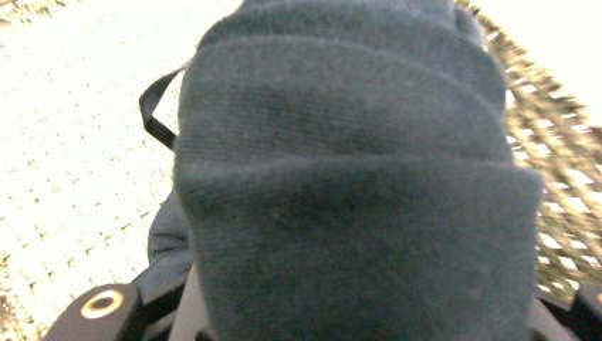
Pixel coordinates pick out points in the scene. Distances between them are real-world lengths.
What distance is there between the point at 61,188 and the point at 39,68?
0.090 m

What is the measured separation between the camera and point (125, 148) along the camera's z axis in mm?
198

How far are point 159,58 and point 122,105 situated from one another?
43mm

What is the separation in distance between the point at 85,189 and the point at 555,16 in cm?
39.2

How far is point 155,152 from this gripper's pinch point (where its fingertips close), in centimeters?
13.6

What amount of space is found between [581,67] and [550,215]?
0.166m

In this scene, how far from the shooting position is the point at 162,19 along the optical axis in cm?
22.9

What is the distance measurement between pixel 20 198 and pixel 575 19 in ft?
1.451

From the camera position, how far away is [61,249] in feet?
0.578

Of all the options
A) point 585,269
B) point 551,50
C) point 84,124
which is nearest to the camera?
point 585,269

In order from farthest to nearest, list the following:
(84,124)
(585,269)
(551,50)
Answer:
(551,50) → (84,124) → (585,269)

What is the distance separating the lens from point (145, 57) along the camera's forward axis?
218 millimetres

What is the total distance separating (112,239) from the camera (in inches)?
7.10

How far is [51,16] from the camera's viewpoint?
0.729ft

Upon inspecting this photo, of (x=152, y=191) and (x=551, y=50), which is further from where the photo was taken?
(x=551, y=50)

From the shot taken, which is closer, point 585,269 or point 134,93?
point 585,269

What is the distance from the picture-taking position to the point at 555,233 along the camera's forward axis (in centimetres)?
16.6

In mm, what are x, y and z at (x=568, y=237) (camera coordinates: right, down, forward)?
(140, 35, 160)

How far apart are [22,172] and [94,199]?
0.048 m

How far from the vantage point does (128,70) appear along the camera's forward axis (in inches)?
8.44

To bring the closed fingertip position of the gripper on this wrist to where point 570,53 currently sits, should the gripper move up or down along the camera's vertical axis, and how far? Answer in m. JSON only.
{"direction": "up", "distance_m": 0.105}

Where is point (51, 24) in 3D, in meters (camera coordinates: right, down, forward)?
(-0.180, -0.105, 0.220)

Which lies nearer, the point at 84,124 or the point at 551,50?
the point at 84,124

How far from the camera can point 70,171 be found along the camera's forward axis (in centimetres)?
19.0

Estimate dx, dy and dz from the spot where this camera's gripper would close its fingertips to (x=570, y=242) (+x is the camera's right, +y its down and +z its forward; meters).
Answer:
(0.132, 0.030, 0.047)

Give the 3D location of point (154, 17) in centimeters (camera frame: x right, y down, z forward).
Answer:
(-11.0, -11.4, 22.8)

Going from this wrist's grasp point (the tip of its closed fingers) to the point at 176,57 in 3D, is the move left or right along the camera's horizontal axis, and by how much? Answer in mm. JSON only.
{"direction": "left", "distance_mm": 99}
